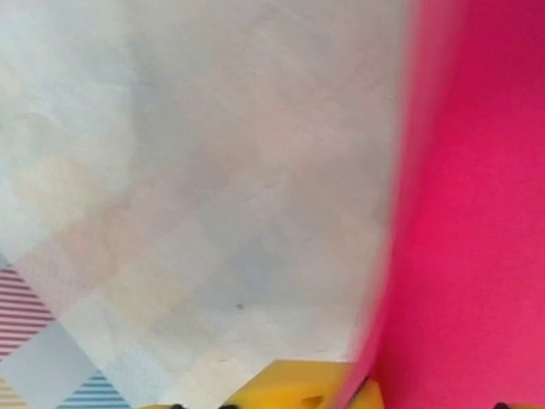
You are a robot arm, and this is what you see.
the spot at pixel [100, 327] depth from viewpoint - 53.7 cm
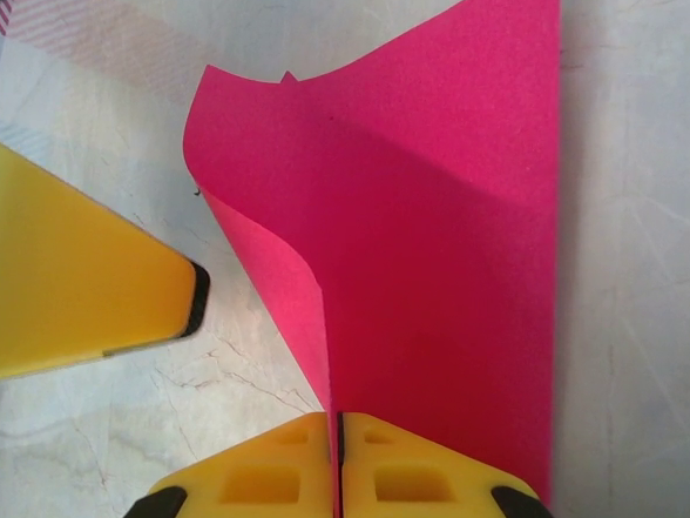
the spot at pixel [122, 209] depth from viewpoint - 19.7 cm
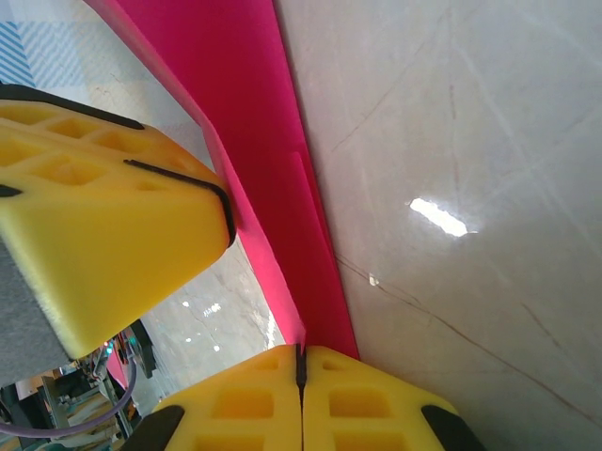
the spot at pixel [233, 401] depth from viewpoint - 7.1 cm
